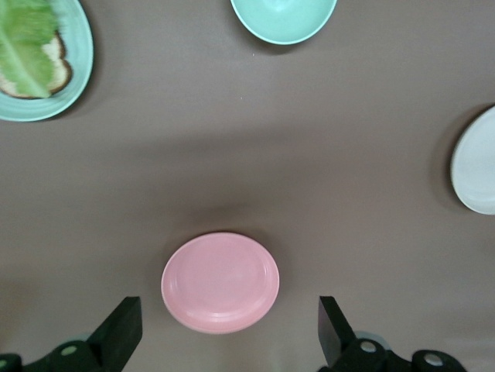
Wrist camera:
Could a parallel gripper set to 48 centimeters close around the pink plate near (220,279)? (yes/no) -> Yes
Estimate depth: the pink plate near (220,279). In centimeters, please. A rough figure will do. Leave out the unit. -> 52
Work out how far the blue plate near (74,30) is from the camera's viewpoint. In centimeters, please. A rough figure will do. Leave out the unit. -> 38
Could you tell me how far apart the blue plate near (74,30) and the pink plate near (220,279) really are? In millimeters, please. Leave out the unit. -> 423
